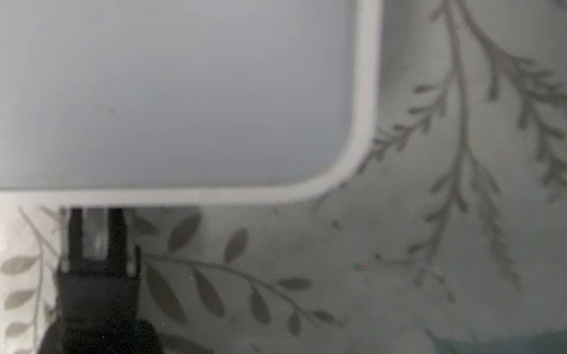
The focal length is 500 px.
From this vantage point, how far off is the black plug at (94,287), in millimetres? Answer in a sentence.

The black plug at (94,287) lies at roughly 78 mm from the camera.

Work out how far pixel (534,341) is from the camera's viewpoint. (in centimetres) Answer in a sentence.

In this image, the depth of pixel (534,341) is roughly 12 cm.

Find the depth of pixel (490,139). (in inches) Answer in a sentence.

Pixel (490,139) has a depth from the camera of 4 in.

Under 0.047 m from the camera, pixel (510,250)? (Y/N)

N

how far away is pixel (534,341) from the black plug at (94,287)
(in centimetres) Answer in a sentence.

Pixel (534,341) lies at a distance from the black plug at (94,287) of about 8 cm.

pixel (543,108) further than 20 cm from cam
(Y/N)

N

